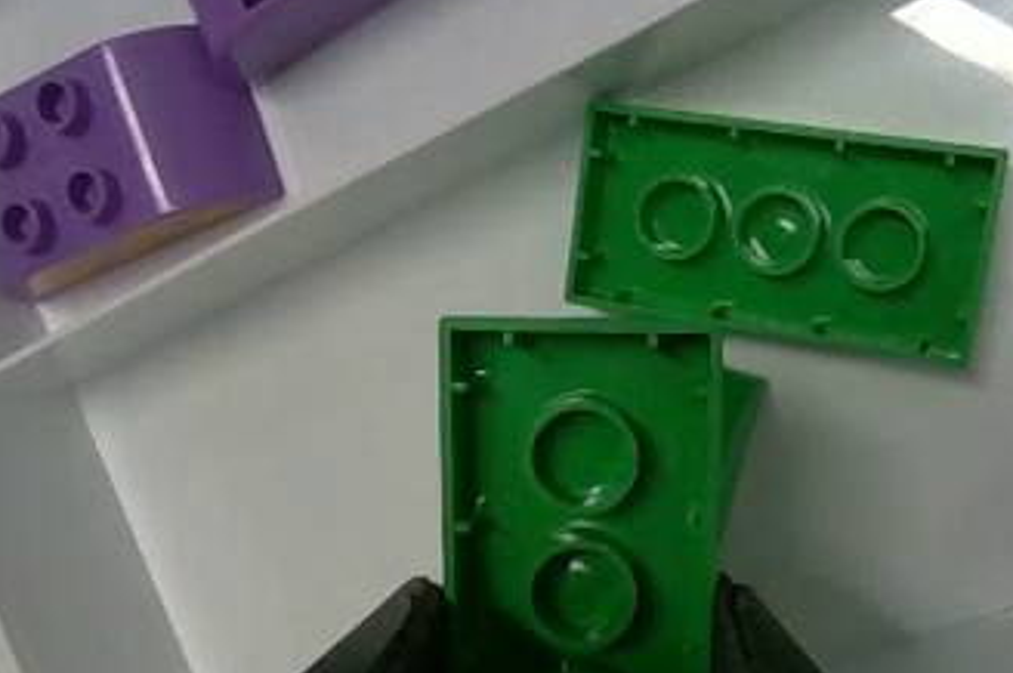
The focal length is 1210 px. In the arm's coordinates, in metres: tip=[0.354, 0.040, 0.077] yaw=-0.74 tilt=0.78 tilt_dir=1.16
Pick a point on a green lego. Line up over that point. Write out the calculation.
Green lego: pixel (718, 223)
Where the gripper would land: (582, 609)
Gap right in the picture ≈ 0.004 m
Gap up in the picture ≈ 0.049 m
Picture right, in the arm's axes = (cos(yaw), sin(yaw)) = (cos(-0.74), sin(-0.74)) = (0.738, -0.674)
Picture up, in the arm's axes = (-sin(yaw), cos(yaw)) = (0.674, 0.738)
Move = gap right * picture right + gap up * picture up = 0.004 * (0.738, -0.674) + 0.049 * (0.674, 0.738) = (0.036, 0.033) m
Target = tip + move = (0.354, 0.040) + (0.036, 0.033) = (0.390, 0.073) m
Distance to move = sqrt(0.036^2 + 0.033^2) = 0.049 m
Lined up already (within 0.02 m)? 0.049 >= 0.02, so no
